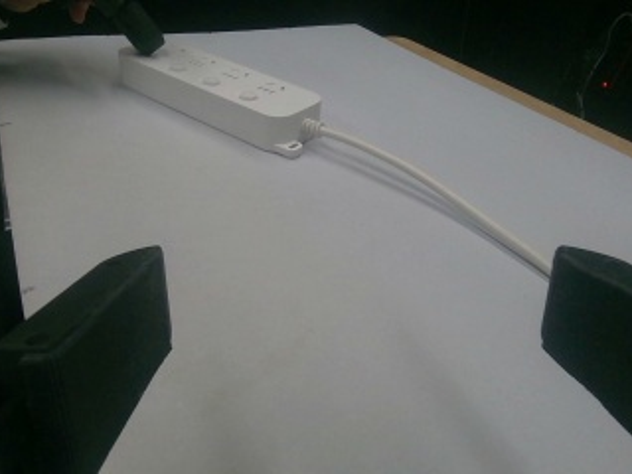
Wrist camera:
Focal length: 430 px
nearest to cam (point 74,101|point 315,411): point 315,411
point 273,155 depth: 34 centimetres
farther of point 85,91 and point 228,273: point 85,91
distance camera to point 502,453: 18 centimetres
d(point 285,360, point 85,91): 33 centimetres
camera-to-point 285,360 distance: 20 centimetres
